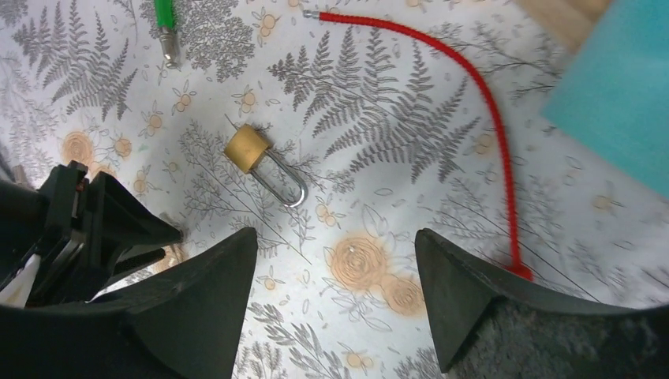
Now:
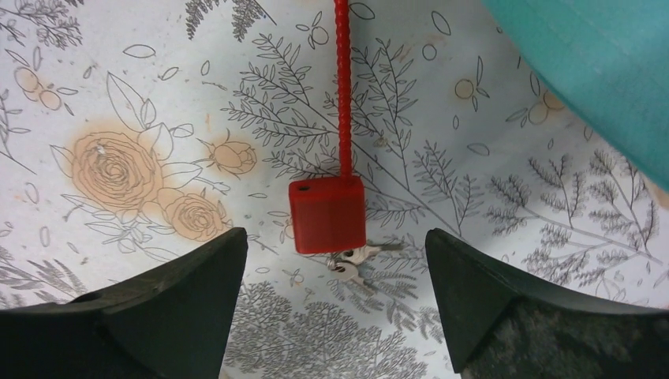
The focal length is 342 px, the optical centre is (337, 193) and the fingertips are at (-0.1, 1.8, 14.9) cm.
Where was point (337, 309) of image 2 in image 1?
out of view
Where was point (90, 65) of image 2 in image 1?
[355, 201]
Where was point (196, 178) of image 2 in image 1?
[408, 267]
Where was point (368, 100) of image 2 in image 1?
[527, 213]
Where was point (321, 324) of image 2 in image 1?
out of view
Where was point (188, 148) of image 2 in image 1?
[404, 247]
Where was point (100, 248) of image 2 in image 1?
[337, 316]
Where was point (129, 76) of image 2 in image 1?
[376, 205]
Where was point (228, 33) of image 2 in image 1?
[434, 179]
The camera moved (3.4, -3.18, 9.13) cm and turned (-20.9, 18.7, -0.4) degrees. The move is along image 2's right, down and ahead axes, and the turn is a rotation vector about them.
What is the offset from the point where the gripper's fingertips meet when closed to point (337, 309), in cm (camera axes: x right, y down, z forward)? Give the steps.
Match in image 1: out of view, so can't triangulate
Depth by eye: about 19.9 cm
Right of the camera = (x - centre x) * depth / focal length = (337 - 337) * 19.9 / 342 = 0.0 cm
Down from the camera = (y - centre y) * depth / focal length = (309 - 193) * 19.9 / 342 = 6.7 cm
Offset = (right, down, depth) - fingertips = (0.0, 6.7, 19.9) - (-0.1, 1.8, 14.9) = (0.1, 4.9, 5.0) cm
Between the fingers? no
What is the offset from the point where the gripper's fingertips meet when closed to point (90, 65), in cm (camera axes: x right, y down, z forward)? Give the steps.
Match in image 1: (355, 201)
Lens distortion: small
With the camera's turn undone = (355, 201) rotated by (20.9, -18.7, 0.4) degrees = (238, 68)
Shift in x = 238 - 90 = 148 px
Pixels from centre = 238 - 337 = -99 px
Depth = (focal length * move right - pixels from centre * move ahead) / shift = (342 * 3.4 - (-99) * 9.13) / 148 = (1162.8 - (-903.87)) / 148 = 2066.67 / 148 = 14.0 cm
Right of the camera: about -10.3 cm
Down from the camera: about -5.3 cm
Offset = (right, down, depth) - fingertips = (-10.3, -5.3, 14.0) - (-0.1, 1.8, 14.9) = (-10.2, -7.1, -0.9) cm
Between the fingers? no
